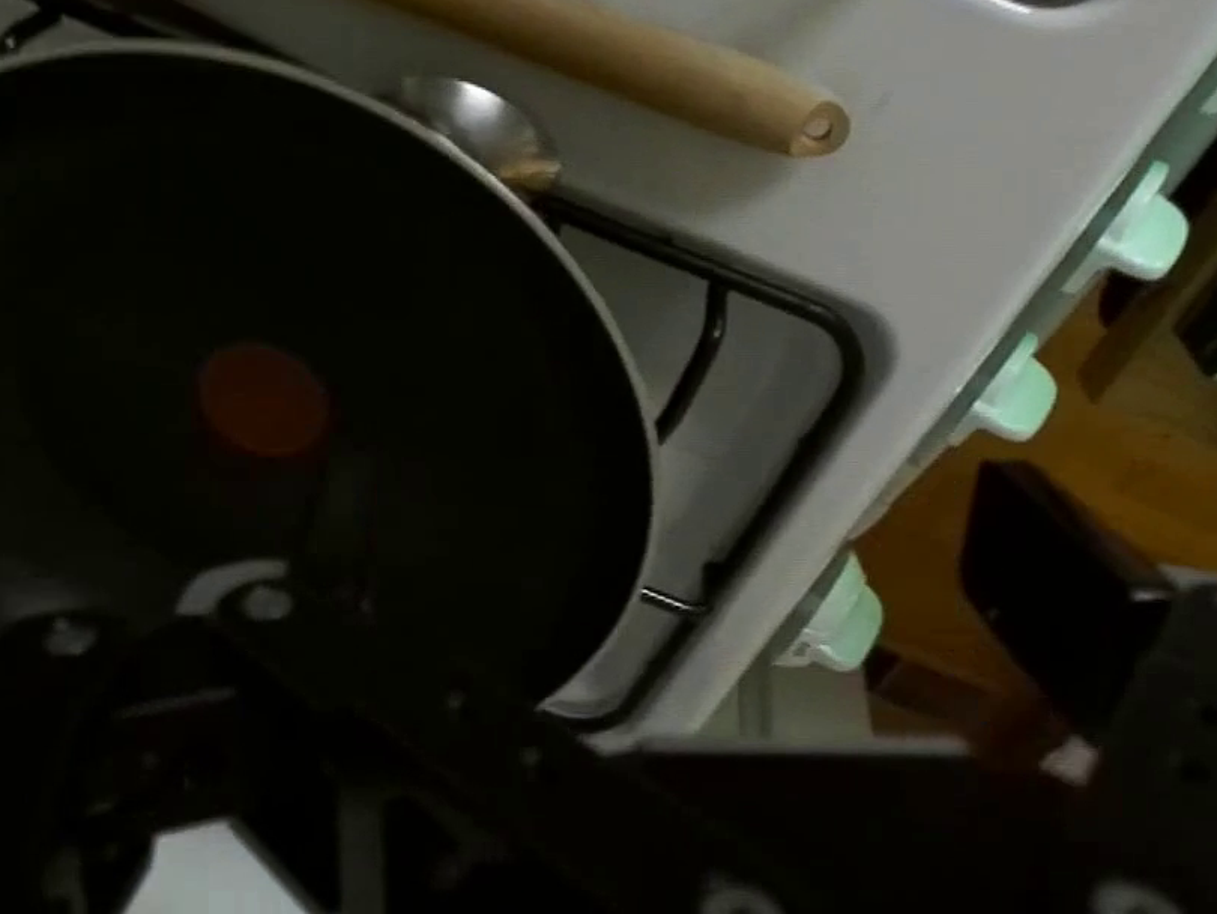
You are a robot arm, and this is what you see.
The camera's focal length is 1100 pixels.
**If I exchange the positions of the small red disc located at [262, 400] and the long tan wooden utensil located at [541, 23], which way does the small red disc located at [262, 400] travel in this photo, right or left?**
Right

**A list of the two items meant to run from left to right was accidentally written right to left. Which item heads that mistaken list, the small red disc located at [262, 400] or the long tan wooden utensil located at [541, 23]?**
The long tan wooden utensil

**A caption banner slides in from one edge of the photo. From which edge, bottom or top, must it come to cover the small red disc located at [262, 400] before the long tan wooden utensil located at [541, 23]?**
Bottom

